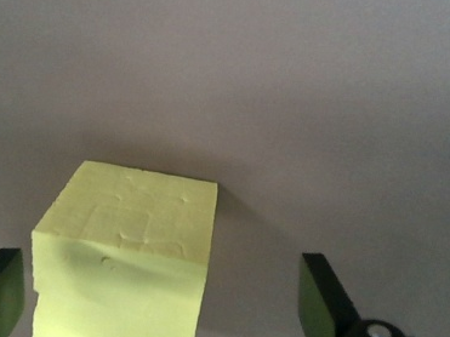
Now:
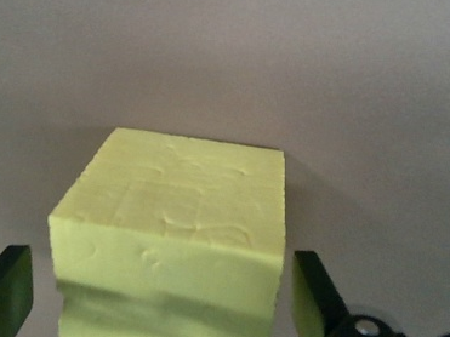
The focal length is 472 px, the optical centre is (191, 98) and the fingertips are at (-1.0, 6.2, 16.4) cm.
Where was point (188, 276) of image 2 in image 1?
[137, 280]
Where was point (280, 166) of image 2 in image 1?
[214, 196]
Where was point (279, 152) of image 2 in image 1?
[214, 184]
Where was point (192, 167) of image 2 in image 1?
[144, 195]
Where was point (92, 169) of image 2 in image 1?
[65, 194]
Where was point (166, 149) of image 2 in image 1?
[124, 180]
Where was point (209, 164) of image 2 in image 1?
[157, 193]
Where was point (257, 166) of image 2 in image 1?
[195, 196]
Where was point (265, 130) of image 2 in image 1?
[203, 166]
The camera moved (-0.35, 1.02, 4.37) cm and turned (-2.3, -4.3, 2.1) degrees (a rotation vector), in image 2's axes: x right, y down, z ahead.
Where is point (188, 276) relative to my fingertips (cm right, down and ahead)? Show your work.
In image 1: (137, 280)
Lens distortion: small
Without the rotation = (137, 280) rotated by (2.3, 4.3, -2.1) degrees = (179, 259)
Disparity in y = 259 − 276 = -17 px
Pixels from centre = 259 − 98 = 161 px
Depth = (focal length × move down − pixels from centre × move ahead) ÷ disparity = (472 × 1.02 − 161 × 4.37) ÷ (-17) = (481.44 − 703.57) ÷ (-17) = -222.13 ÷ (-17) = 13.1 cm
Right of the camera = (x − centre x) × depth ÷ focal length = (188 − 191) × 13.1 ÷ 472 = -0.1 cm
Down from the camera = (y − centre y) × depth ÷ focal length = (276 − 98) × 13.1 ÷ 472 = 4.9 cm
From the fingertips = (right, down, depth) − fingertips = (-0.1, 4.9, 13.1) − (-1.0, 6.2, 16.4) = (0.9, -1.3, -3.3) cm
Between the fingers? maybe
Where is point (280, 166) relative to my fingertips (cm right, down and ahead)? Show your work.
In image 1: (214, 196)
Lens distortion: small
Without the rotation = (214, 196) rotated by (2.3, 4.3, -2.1) degrees = (253, 175)
Disparity in x = 253 − 280 = -27 px
Pixels from centre = 253 − 191 = 62 px
Depth = (focal length × move right − pixels from centre × move ahead) ÷ disparity = (472 × (-0.35) − 62 × 4.37) ÷ (-27) = (-165.2 − 270.94) ÷ (-27) = -436.14 ÷ (-27) = 16.2 cm
Right of the camera = (x − centre x) × depth ÷ focal length = (280 − 191) × 16.2 ÷ 472 = 3.1 cm
Down from the camera = (y − centre y) × depth ÷ focal length = (166 − 98) × 16.2 ÷ 472 = 2.3 cm
From the fingertips = (right, down, depth) − fingertips = (3.1, 2.3, 16.2) − (-1.0, 6.2, 16.4) = (4.1, -3.9, -0.2) cm
Between the fingers? no
